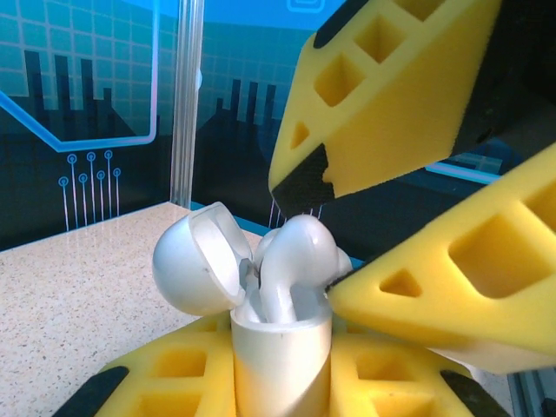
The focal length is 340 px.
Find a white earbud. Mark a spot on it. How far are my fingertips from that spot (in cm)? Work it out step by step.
Where the fingertips would meet: pixel (282, 332), depth ~ 9.3 cm
White earbud: pixel (301, 256), depth ~ 7.0 cm
Ahead = object depth - fingertip depth = 7.0 - 9.3 = -2.3 cm
Right of the fingertips ~ 0.4 cm
Down from the fingertips ~ -2.4 cm
Straight-line distance = sqrt(ahead**2 + right**2 + down**2) = sqrt((-2.3)**2 + 0.4**2 + (-2.4)**2) = 3.3 cm
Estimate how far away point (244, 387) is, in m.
0.06
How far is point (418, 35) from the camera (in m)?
0.06
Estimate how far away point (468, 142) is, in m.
0.10
